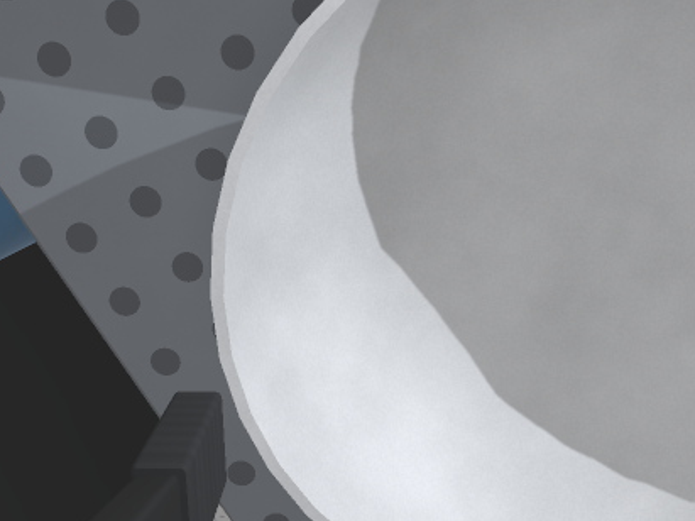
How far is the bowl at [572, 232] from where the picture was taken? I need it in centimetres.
19.0

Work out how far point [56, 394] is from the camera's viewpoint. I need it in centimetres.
55.1

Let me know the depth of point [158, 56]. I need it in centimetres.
18.3

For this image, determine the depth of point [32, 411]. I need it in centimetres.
51.6

